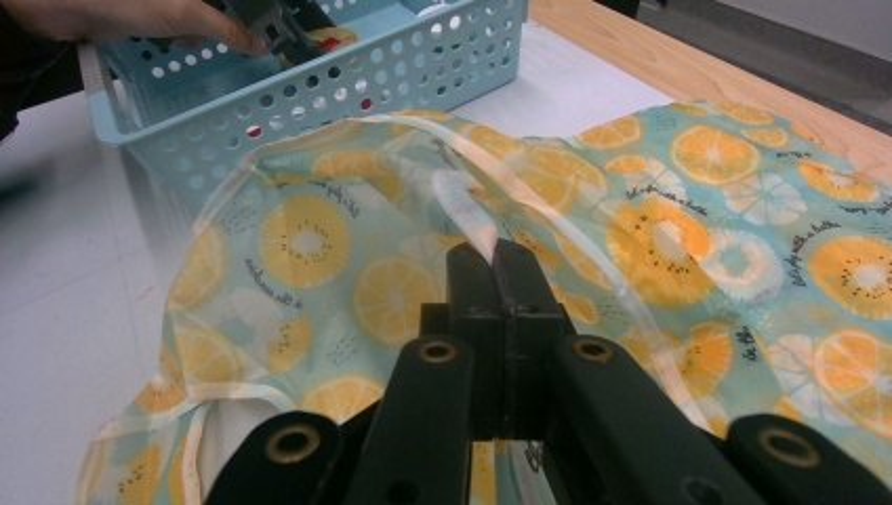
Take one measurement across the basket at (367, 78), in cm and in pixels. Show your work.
True size ≈ 28.5 cm
Opposite edges: (98, 136), (518, 56)
Apparent size = √((518 − 98)² + (136 − 56)²) = 428 px
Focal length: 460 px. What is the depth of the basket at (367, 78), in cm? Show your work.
Distance from the camera = focal length × true size / apparent size = 460 × 28.5 / 428 = 30.6 cm
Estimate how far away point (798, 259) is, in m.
0.241
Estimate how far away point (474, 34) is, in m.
0.323
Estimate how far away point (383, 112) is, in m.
0.323
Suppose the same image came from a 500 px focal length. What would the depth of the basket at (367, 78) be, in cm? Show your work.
Distance from the camera = focal length × true size / apparent size = 500 × 28.5 / 428 = 33.3 cm
